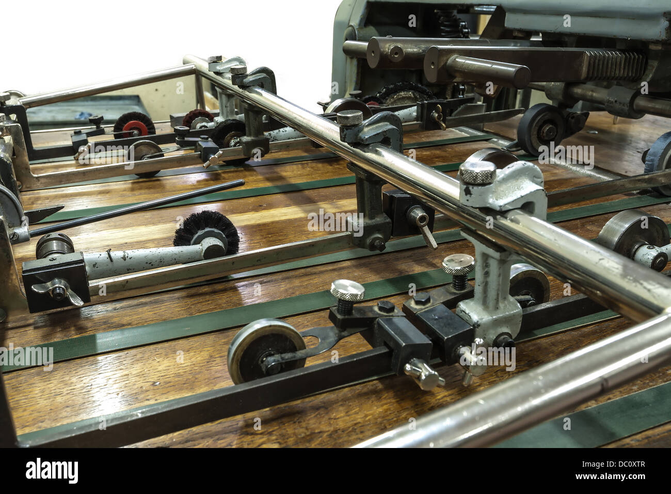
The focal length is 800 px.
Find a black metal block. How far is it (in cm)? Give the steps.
Location: (445, 330)
Endpoints: (426, 310), (460, 346)
Size in pixels = sqrt((460 - 426)^2 + (346 - 310)^2) = 50 px
Real size: about 3.4 cm
Distance from the camera = focal length * real size / size in pixels = 800 * 3.4 / 50 = 54.4 cm
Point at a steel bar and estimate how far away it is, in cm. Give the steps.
Location: (212, 405)
Endpoints: (21, 446), (389, 362)
Size in pixels = sqrt((389 - 21)^2 + (446 - 362)^2) = 377 px
Real size: about 24.2 cm
Distance from the camera = focal length * real size / size in pixels = 800 * 24.2 / 377 = 51.4 cm
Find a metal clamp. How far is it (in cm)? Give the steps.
Location: (503, 187)
Endpoints: (460, 179), (546, 195)
Size in pixels = sqrt((546 - 460)^2 + (195 - 179)^2) = 87 px
Real size: about 5.8 cm
Distance from the camera = focal length * real size / size in pixels = 800 * 5.8 / 87 = 53.3 cm
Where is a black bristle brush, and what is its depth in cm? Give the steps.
Location: (206, 223)
Endpoints: (177, 228), (237, 232)
Size in pixels = sqrt((237 - 177)^2 + (232 - 228)^2) = 60 px
Real size: about 5.4 cm
Distance from the camera = focal length * real size / size in pixels = 800 * 5.4 / 60 = 72.0 cm
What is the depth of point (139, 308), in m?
0.698
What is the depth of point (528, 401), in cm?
40.6
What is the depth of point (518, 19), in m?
1.106
